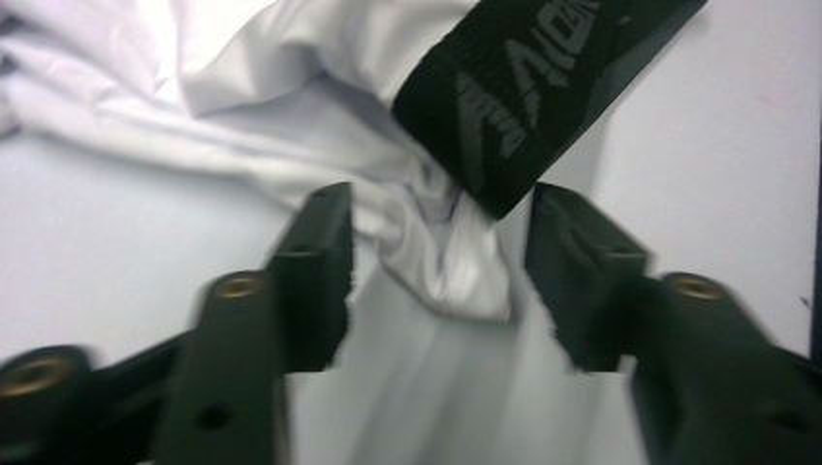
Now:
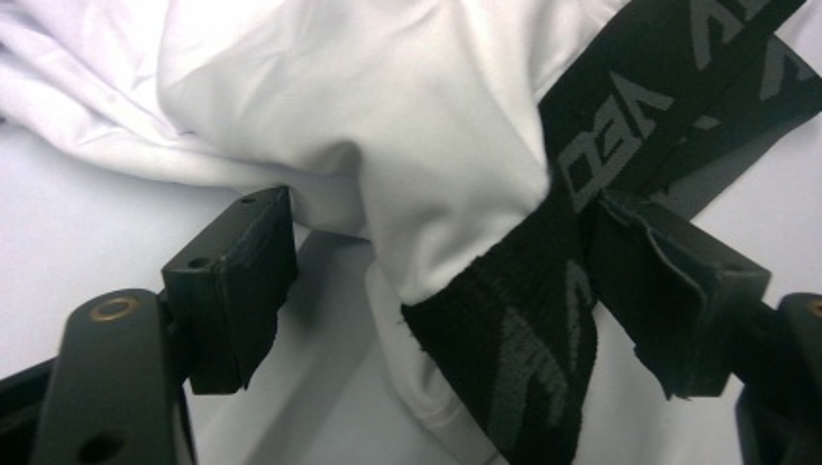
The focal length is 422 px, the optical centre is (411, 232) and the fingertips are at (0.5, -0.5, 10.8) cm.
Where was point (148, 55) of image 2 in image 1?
[165, 60]
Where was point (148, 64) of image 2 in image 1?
[166, 67]
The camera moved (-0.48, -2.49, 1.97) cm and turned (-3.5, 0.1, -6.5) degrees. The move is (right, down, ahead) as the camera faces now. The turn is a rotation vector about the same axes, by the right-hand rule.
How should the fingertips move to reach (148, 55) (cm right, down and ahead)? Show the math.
In image 1: (165, 60)
Lens distortion: small
Without the rotation = (165, 60) rotated by (3.5, -0.1, 6.5) degrees = (180, 1)
Parallax in y = 1 − 55 = -54 px
Pixels from centre = 1 − 232 = -231 px
Depth = (focal length × move down − pixels from centre × move ahead) / parallax = (422 × (-2.49) − (-231) × 1.97) / (-54) = (-1050.78 − (-455.07)) / (-54) = -595.71 / (-54) = 11.0 cm
Right of the camera = (x − centre x) × depth / focal length = (148 − 411) × 11.0 / 422 = -6.9 cm
Down from the camera = (y − centre y) × depth / focal length = (55 − 232) × 11.0 / 422 = -4.6 cm
Offset = (right, down, depth) − fingertips = (-6.9, -4.6, 11.0) − (0.5, -0.5, 10.8) = (-7.4, -4.1, 0.2) cm
Would closing now pinch that exact spot? no
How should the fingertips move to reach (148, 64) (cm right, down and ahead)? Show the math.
In image 1: (166, 67)
Lens distortion: small
Without the rotation = (166, 67) rotated by (3.5, -0.1, 6.5) degrees = (180, 9)
Parallax in y = 9 − 64 = -55 px
Pixels from centre = 9 − 232 = -223 px
Depth = (focal length × move down − pixels from centre × move ahead) / parallax = (422 × (-2.49) − (-223) × 1.97) / (-55) = (-1050.78 − (-439.31)) / (-55) = -611.47 / (-55) = 11.1 cm
Right of the camera = (x − centre x) × depth / focal length = (148 − 411) × 11.1 / 422 = -6.9 cm
Down from the camera = (y − centre y) × depth / focal length = (64 − 232) × 11.1 / 422 = -4.4 cm
Offset = (right, down, depth) − fingertips = (-6.9, -4.4, 11.1) − (0.5, -0.5, 10.8) = (-7.4, -3.9, 0.3) cm
Would closing now pinch that exact spot? no
